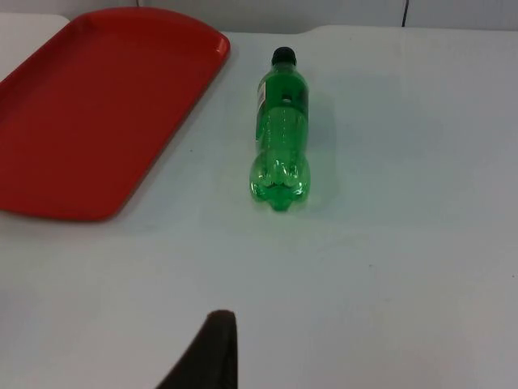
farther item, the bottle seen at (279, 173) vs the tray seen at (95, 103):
The tray.
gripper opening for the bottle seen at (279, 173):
56 mm.
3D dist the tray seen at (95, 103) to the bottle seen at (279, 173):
295 mm.
